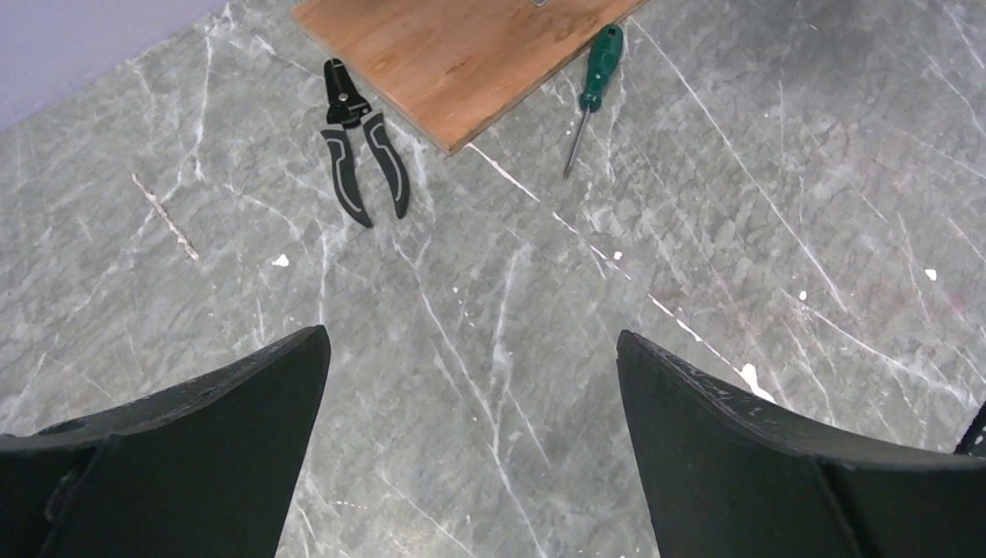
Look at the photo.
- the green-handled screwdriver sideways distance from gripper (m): 0.105 to the right
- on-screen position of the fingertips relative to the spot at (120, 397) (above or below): above
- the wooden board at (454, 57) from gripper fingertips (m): 0.374
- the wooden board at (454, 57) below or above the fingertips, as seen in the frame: above
